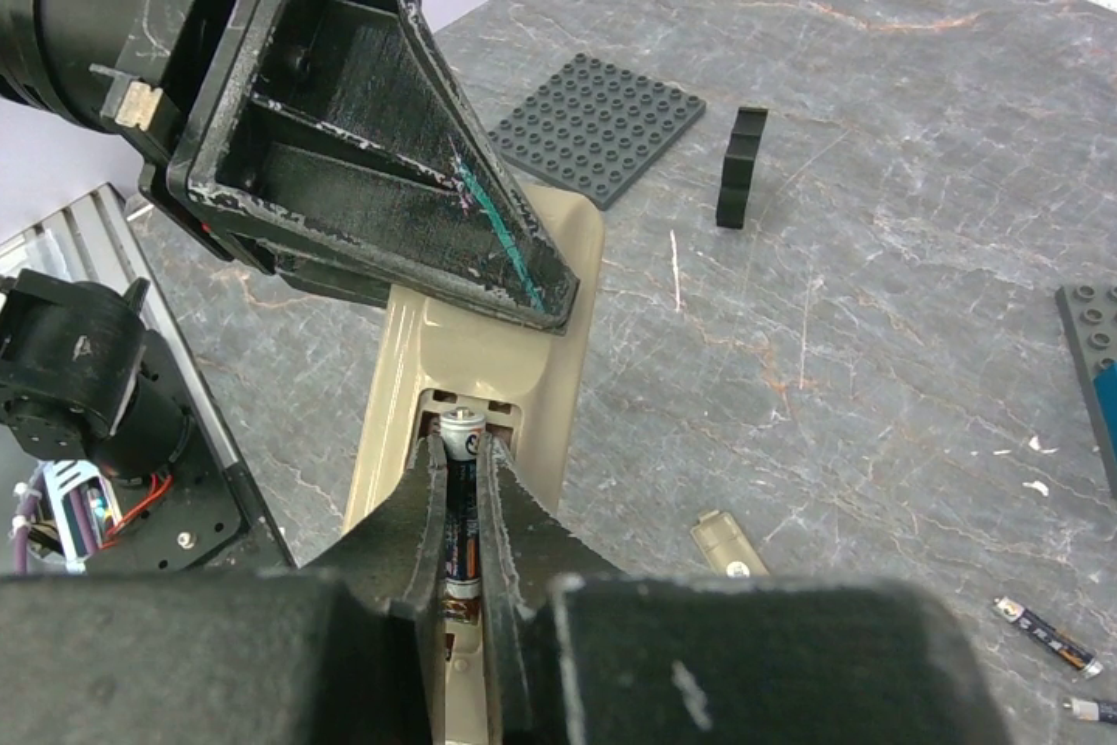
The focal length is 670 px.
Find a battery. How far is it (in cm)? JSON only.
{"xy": [458, 422], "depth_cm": 14.5}
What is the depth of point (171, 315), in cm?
53.2
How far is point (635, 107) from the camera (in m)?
0.526
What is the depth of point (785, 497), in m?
0.367
